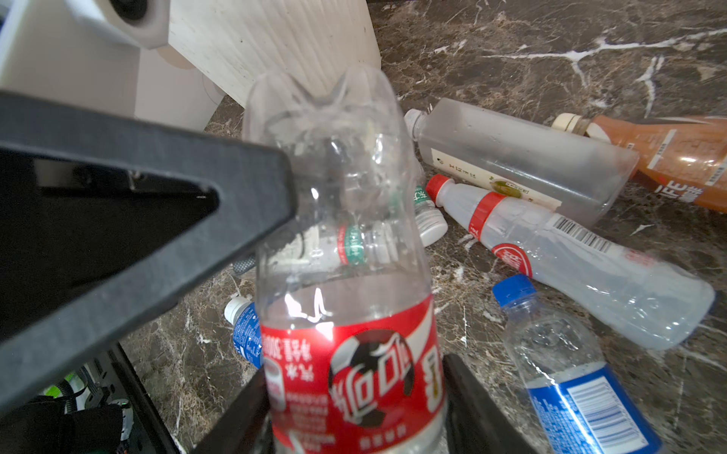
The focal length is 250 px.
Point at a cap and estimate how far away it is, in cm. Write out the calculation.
Location: (516, 287)
Edges: (495, 296), (530, 282)
Size in the image = sqrt((530 - 495)^2 + (296 - 282)^2) = 38 px
Physical size ≈ 2.9 cm
Distance from the camera = focal length * physical size / size in the image = 250 * 2.9 / 38 = 19.1 cm
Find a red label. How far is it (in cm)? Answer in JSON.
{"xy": [511, 254], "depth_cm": 20.9}
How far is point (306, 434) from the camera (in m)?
0.063
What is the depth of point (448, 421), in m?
0.086
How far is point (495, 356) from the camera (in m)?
0.227
